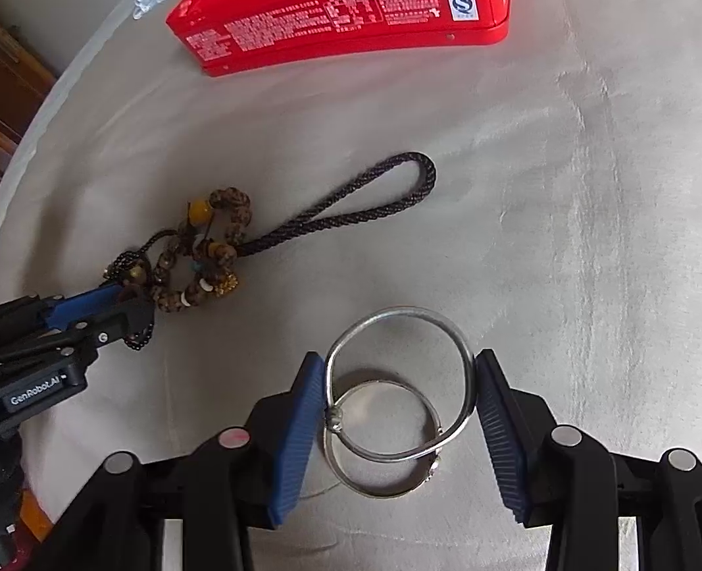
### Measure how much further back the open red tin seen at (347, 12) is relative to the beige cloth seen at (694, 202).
Approx. 0.077 meters.

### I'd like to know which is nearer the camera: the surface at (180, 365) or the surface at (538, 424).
The surface at (538, 424).

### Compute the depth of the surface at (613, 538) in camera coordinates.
Approx. 0.043 meters.

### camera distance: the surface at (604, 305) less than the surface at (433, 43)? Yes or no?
Yes.

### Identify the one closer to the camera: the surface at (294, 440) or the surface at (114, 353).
The surface at (294, 440).

